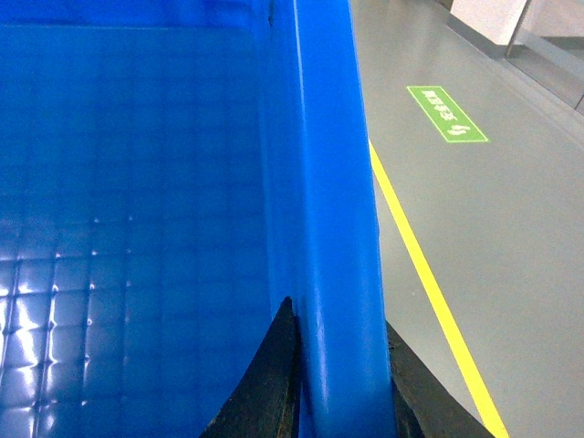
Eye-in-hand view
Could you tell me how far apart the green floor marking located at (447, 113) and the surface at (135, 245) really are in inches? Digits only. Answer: 97.0
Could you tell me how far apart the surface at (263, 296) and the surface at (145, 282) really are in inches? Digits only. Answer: 2.8
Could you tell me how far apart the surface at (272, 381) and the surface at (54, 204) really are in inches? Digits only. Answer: 8.9
